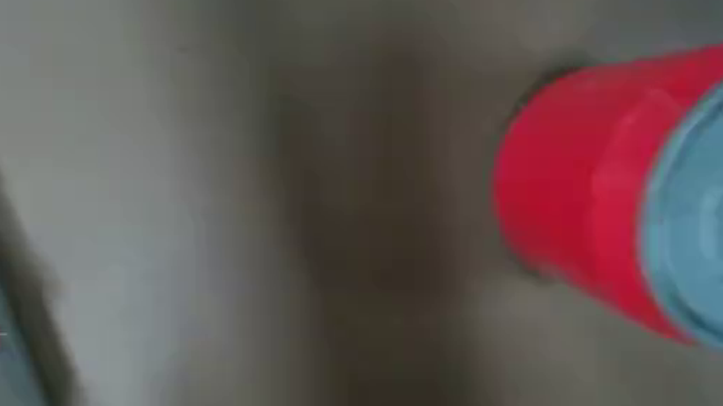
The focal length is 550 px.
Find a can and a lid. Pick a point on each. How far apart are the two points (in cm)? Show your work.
Can: at (623, 171), depth ≈ 29.8 cm
Lid: at (699, 207), depth ≈ 28.1 cm
Gap in the image plane ≈ 3.7 cm
Depth gap = 29.8 - 28.1 = 1.7 cm
Straight-line distance = √(gap in the image plane² + depth gap²) = √(3.7² + 1.7²) = 4.1 cm
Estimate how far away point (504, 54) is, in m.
0.450
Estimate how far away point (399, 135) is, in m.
0.466
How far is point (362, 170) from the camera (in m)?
0.473
